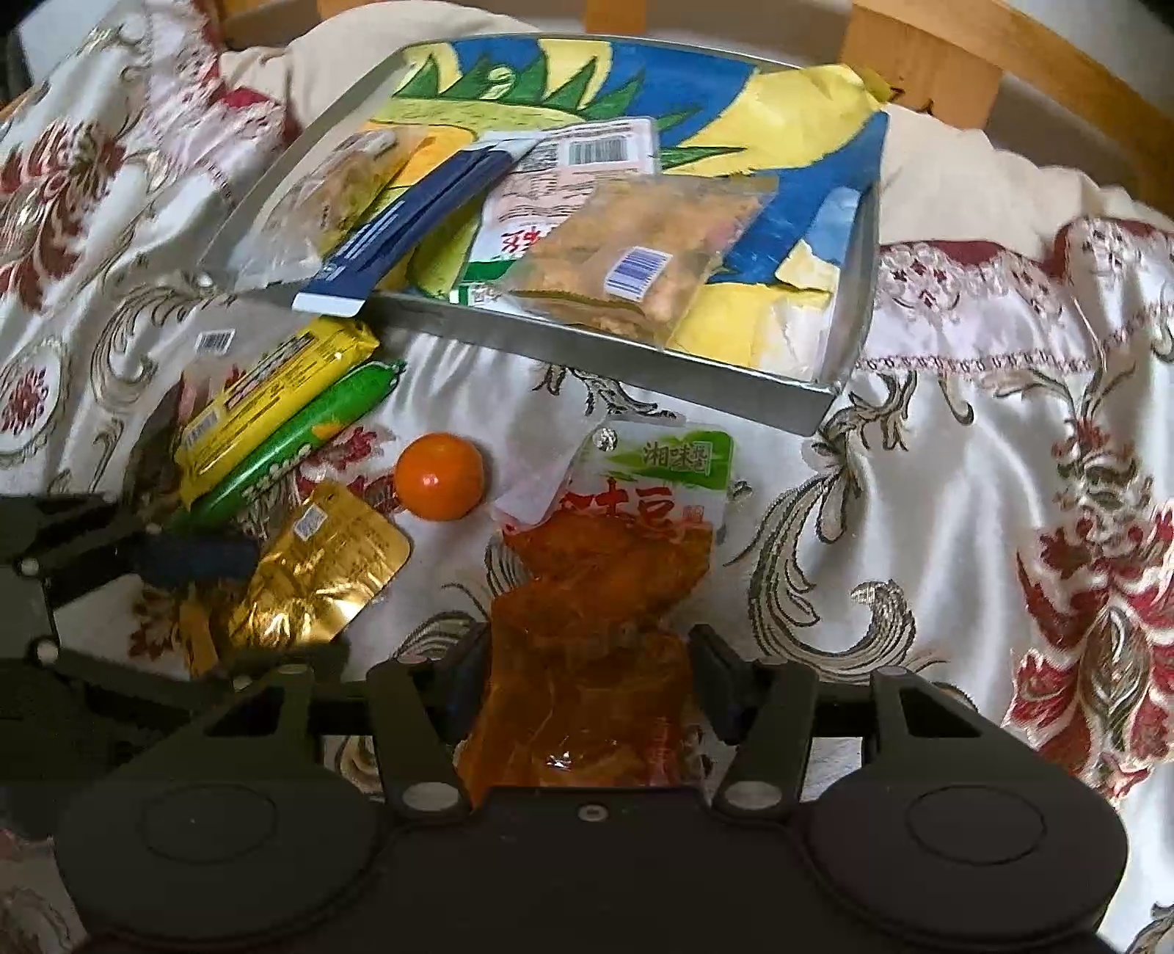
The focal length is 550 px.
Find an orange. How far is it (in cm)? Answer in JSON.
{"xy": [439, 475], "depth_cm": 19.3}
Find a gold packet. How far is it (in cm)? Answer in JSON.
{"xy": [322, 565], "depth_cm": 18.9}
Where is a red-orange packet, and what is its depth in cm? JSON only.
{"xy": [602, 624], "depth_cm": 13.8}
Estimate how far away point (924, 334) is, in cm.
22.0
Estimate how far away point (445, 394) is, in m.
0.224
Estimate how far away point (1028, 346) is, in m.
0.195
